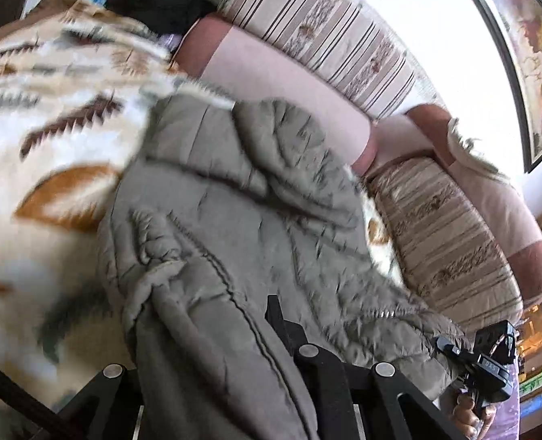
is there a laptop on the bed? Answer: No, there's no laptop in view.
How far apart are the large grey-green quilted jacket seen at <234, 219> and the spot at <243, 229> in real space, point to point? No need to be exact. Answer: Close to 17 mm.
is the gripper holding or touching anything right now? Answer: It looks to be in contact with the grey fabric in the foreground, though I can't tell whether it's gripped.
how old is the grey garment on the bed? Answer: Can't tell its age from a photo.
